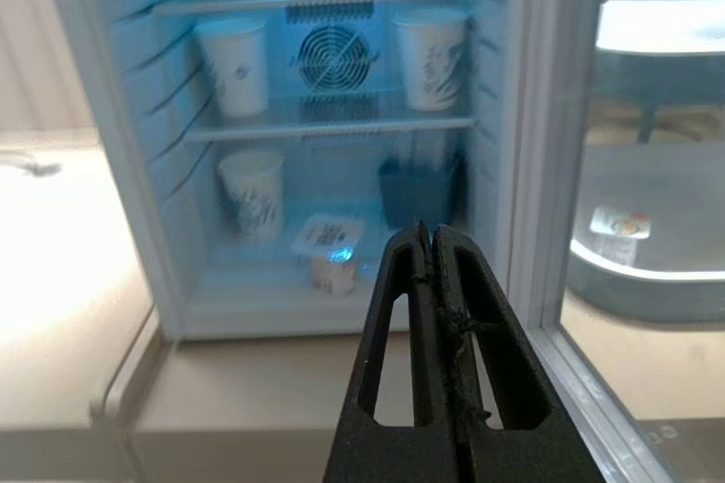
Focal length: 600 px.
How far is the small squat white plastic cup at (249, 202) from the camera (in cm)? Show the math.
Actual span ≈ 10.6 cm
Endpoints: (249, 240), (251, 150)
Span in pixels = √((251 - 249)² + (240 - 150)²) = 90 px
Depth = focal length × actual span / span in pixels = 600 × 10.6 / 90 = 70.7 cm
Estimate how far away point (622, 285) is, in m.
0.63
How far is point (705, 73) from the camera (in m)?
0.58
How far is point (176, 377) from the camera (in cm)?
60.6
